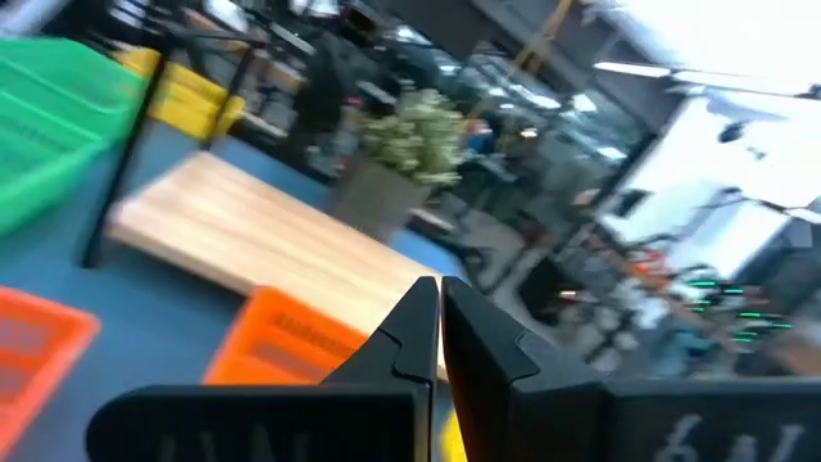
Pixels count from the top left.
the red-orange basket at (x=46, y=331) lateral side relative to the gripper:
left
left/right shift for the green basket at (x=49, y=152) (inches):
11.6 left
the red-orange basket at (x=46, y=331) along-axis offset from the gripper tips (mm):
81
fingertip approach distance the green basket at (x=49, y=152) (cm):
23.1
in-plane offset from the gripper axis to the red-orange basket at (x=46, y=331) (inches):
7.6 left, then 2.6 down
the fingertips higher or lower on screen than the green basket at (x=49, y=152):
lower
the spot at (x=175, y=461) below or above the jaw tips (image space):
below
